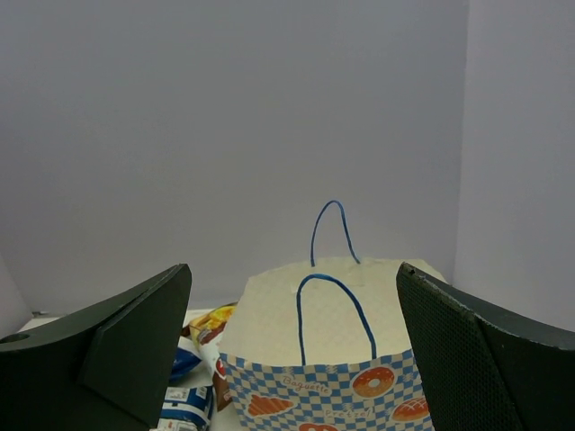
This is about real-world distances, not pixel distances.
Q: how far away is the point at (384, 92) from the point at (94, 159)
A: 26.7 in
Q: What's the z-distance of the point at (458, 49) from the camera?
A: 27.0 in
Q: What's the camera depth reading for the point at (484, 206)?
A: 26.5 in
